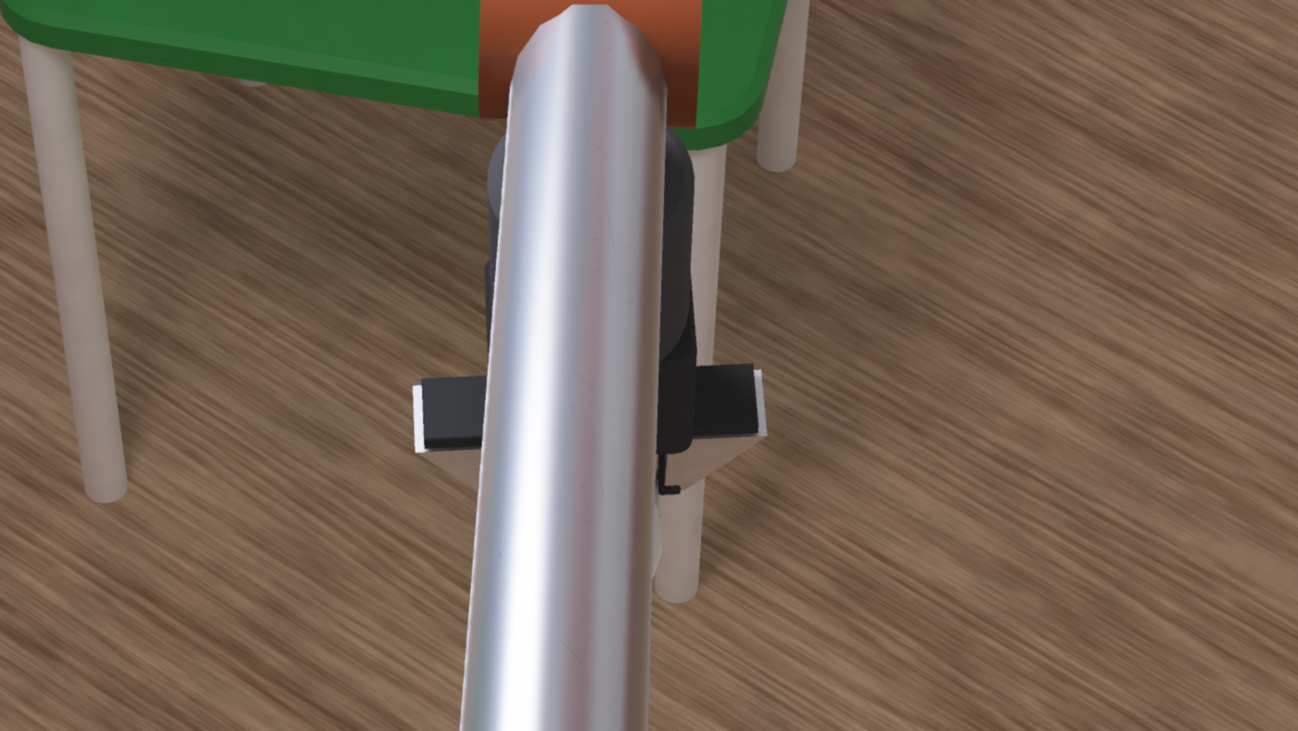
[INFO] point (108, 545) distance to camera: 2.4 meters
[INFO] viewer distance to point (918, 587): 2.4 meters
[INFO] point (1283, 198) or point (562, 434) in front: Point (562, 434)
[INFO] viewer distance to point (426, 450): 1.2 meters
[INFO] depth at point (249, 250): 2.6 meters
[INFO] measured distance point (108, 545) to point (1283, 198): 0.9 meters
